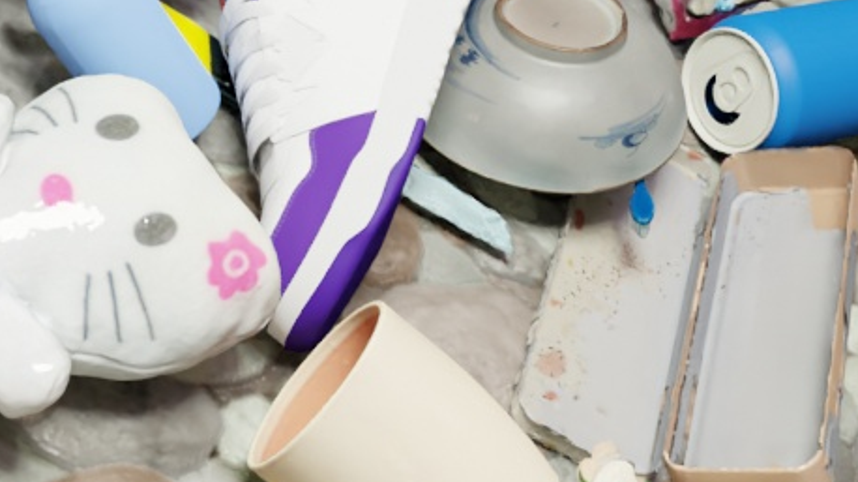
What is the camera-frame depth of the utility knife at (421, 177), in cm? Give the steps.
Opposite edges: (183, 42), (513, 244)
Real size across the view ≈ 18.2 cm
Apparent size = sqrt((513 - 183)^2 + (244 - 42)^2) = 387 px
Focal length ≈ 1720 px
Distance = focal length * real size / apparent size = 1720 * 18.2 / 387 = 80.9 cm
